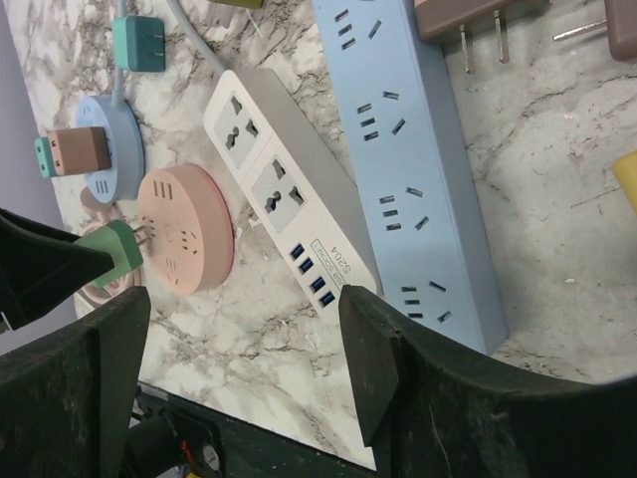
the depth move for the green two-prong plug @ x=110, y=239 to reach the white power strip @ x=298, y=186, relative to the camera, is closer
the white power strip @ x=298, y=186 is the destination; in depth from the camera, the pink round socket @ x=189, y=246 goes closer
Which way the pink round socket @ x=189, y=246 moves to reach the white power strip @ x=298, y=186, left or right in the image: right.
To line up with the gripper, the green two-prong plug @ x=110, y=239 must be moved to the right in this image.
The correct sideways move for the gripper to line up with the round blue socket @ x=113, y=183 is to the left.
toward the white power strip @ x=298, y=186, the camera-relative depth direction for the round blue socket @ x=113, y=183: closer
